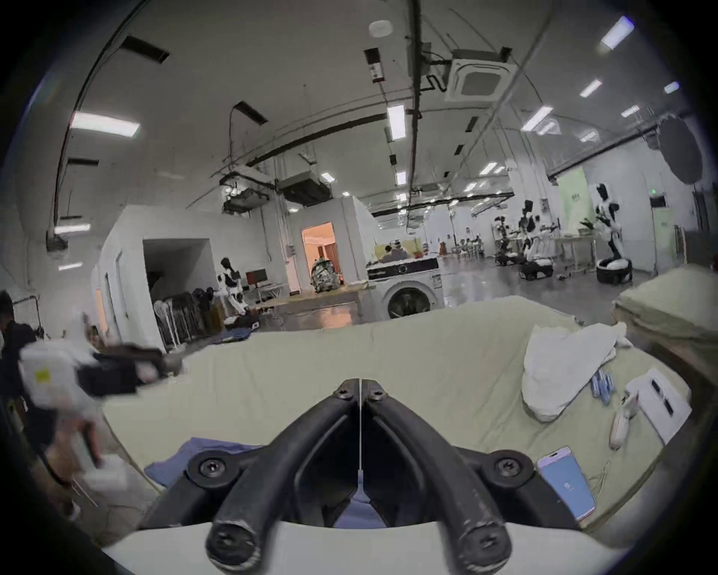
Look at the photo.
Is the distance from the camera to the spot at pixel (239, 432) smaller than the distance from the camera to the spot at pixel (311, 253)?
yes

What's the camera's distance to the spot at pixel (349, 148)?
6.96 m

What's the 3D distance the spot at pixel (179, 321) to the spot at pixel (533, 267)?
7.56 m

